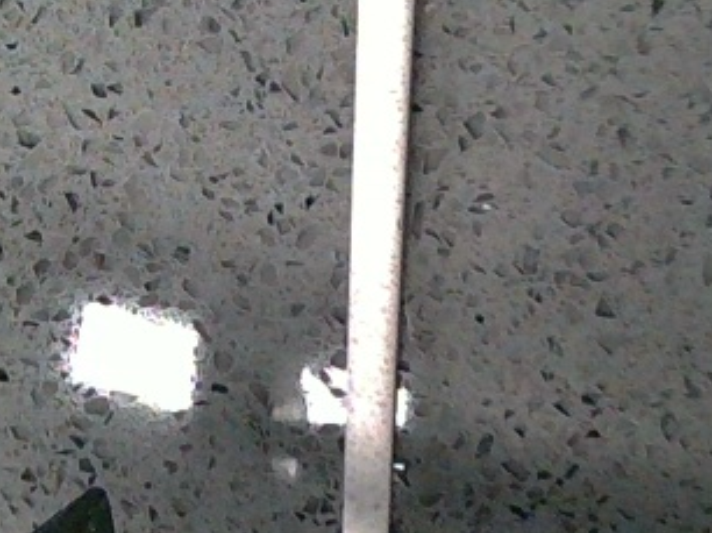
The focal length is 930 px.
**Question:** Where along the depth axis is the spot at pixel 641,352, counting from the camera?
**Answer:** approx. 12 cm

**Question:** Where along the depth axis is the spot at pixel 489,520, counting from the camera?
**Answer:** approx. 12 cm

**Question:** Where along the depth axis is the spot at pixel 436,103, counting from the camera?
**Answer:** approx. 12 cm

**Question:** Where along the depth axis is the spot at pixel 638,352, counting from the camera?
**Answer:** approx. 12 cm

